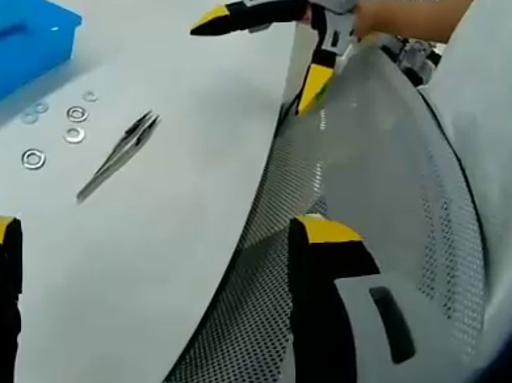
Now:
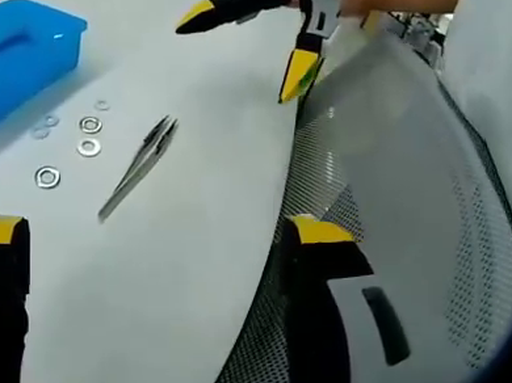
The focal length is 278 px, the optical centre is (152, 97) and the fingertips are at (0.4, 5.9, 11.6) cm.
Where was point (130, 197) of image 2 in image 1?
[108, 182]
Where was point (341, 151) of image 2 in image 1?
[329, 160]
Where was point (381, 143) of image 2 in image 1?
[365, 155]
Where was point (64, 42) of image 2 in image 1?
[60, 35]
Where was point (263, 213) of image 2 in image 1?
[237, 213]
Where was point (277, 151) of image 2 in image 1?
[258, 155]
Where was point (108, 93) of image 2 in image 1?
[97, 86]
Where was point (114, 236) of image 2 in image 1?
[91, 218]
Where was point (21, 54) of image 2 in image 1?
[18, 43]
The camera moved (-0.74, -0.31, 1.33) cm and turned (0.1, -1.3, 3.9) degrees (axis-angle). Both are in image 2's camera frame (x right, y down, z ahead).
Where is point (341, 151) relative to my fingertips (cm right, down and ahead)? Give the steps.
In image 1: (329, 160)
Lens distortion: too large to triangulate
Depth ≈ 25.1 cm
Right of the camera ≈ 21.0 cm
Down from the camera ≈ 6.0 cm
From the fingertips = (right, down, depth) − fingertips = (21.0, 6.0, 25.1) − (0.4, 5.9, 11.6) = (20.6, 0.1, 13.5) cm
If I closed now, would that point be between the fingertips? no
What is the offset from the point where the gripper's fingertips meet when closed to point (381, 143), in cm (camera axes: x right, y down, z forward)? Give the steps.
In image 1: (365, 155)
Lens distortion: too large to triangulate
Depth ≈ 20.3 cm
Right of the camera ≈ 22.7 cm
Down from the camera ≈ 4.6 cm
From the fingertips = (right, down, depth) − fingertips = (22.7, 4.6, 20.3) − (0.4, 5.9, 11.6) = (22.3, -1.3, 8.7) cm
If I closed now, would that point be between the fingertips? no
